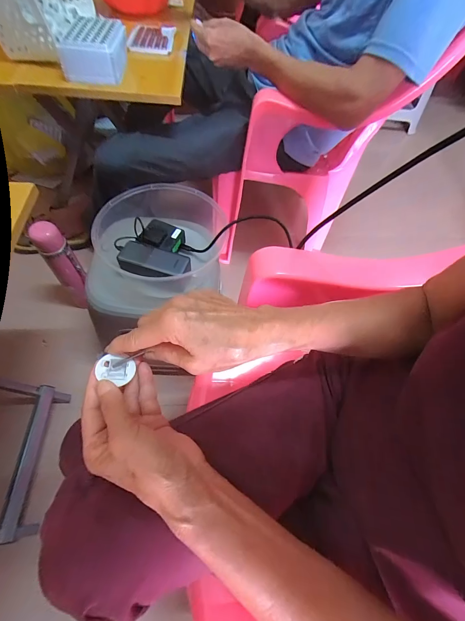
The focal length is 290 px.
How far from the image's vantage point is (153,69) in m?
0.65

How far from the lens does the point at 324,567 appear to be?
0.705ft

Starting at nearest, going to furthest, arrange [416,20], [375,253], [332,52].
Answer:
[416,20] → [332,52] → [375,253]

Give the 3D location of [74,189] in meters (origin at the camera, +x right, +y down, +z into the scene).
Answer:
(-0.598, -0.456, 1.091)

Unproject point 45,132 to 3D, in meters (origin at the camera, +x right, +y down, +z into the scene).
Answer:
(-0.655, -0.624, 1.011)

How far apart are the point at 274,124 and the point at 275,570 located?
0.72 m

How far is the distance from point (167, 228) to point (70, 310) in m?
0.46

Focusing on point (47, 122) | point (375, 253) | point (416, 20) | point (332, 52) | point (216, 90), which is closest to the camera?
point (416, 20)

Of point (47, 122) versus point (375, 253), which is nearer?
point (47, 122)

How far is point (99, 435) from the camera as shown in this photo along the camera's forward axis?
0.23m

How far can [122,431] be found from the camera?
0.21 metres

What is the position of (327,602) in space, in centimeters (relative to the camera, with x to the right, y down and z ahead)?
(6.5, 19.9, 19.7)

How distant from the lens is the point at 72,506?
0.757 ft

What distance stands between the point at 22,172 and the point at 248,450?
1.29m

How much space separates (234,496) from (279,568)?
0.173ft

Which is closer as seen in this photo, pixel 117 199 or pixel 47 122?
pixel 117 199

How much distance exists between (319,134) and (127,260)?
527mm

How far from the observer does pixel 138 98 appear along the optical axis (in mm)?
549

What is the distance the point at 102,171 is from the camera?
0.59 meters

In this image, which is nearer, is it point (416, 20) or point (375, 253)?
point (416, 20)

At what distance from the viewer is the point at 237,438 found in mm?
290

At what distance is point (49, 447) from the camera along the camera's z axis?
0.67 meters

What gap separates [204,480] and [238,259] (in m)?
0.85
